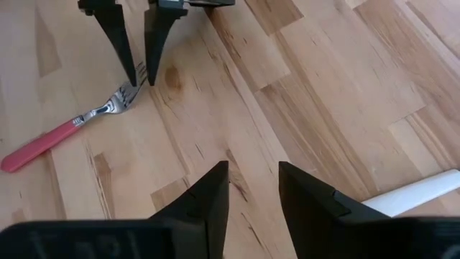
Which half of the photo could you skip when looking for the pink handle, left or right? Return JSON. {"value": "right"}
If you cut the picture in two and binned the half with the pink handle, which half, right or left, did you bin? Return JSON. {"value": "left"}
